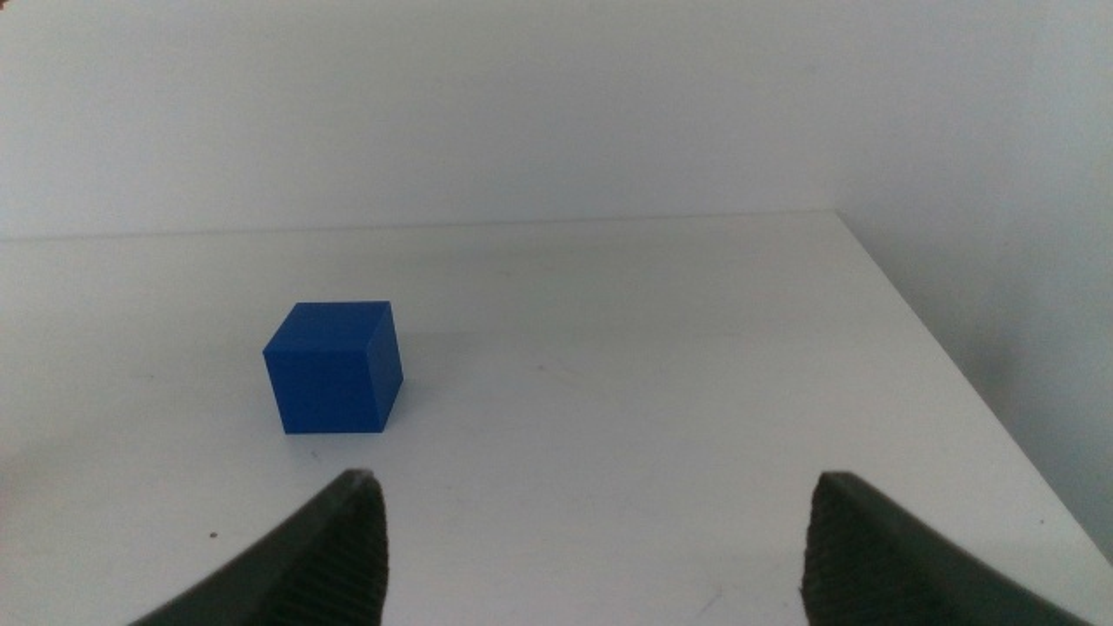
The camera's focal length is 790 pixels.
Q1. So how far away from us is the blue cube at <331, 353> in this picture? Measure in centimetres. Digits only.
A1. 38.7

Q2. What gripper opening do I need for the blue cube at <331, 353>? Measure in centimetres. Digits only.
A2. 7.0

